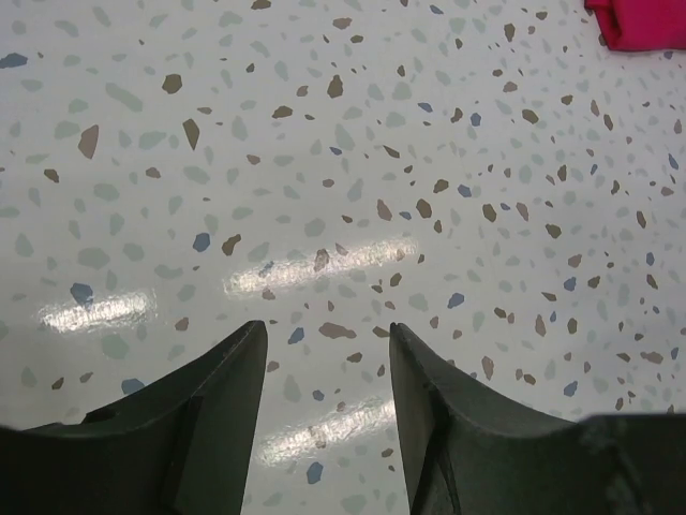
distance camera the point at (546, 186)
Reply in plain English.
The camera depth at the point at (546, 186) is 0.436 m.

Measure the point at (620, 132) to the point at (546, 186), straight line. Reply in plain English.
The actual distance between the point at (620, 132) and the point at (546, 186) is close to 0.142 m.

nearer the camera? the point at (222, 467) or the point at (39, 44)
Reply in plain English.
Of the point at (222, 467) and the point at (39, 44), the shallower in depth is the point at (222, 467).

which one closer to camera, the point at (360, 223) or the point at (620, 132)? Reply in plain English.
Between the point at (360, 223) and the point at (620, 132), the lens is nearest to the point at (360, 223).

What distance separates the point at (293, 462) from the camera? Reply in plain English.
The point at (293, 462) sits 0.311 m from the camera.

If I'm looking through this camera, how far away is the point at (193, 327)? Reply in plain English.
The distance between the lens and the point at (193, 327) is 0.309 m.

